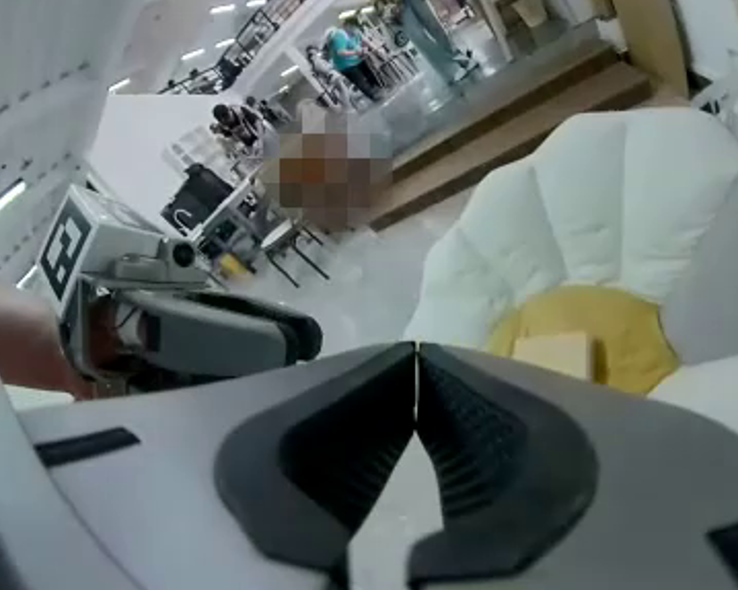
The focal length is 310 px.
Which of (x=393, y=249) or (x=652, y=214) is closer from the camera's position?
(x=652, y=214)

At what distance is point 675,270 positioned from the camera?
42.3 centimetres

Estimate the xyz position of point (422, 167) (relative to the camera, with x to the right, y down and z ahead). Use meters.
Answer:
(0.350, -0.846, 1.942)

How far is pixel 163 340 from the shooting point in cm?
16.2

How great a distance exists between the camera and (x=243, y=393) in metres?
0.081

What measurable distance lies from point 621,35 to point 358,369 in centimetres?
212.1

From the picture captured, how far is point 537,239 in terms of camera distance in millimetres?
688

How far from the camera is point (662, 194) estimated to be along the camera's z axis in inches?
15.52

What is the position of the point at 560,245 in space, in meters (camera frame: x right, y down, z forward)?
(0.458, -0.097, 0.661)

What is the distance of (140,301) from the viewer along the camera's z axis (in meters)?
0.160

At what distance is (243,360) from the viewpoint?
160mm

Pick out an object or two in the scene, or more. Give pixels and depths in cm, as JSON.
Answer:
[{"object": "book", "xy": [556, 354], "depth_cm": 60.2}]

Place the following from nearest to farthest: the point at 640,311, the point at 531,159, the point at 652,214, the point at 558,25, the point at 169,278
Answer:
1. the point at 169,278
2. the point at 652,214
3. the point at 640,311
4. the point at 531,159
5. the point at 558,25

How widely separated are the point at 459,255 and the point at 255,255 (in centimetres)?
329.1

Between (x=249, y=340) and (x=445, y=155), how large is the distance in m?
1.969

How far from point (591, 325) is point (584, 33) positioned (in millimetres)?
1942

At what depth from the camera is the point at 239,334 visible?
15.6 centimetres

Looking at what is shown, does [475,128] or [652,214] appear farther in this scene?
[475,128]
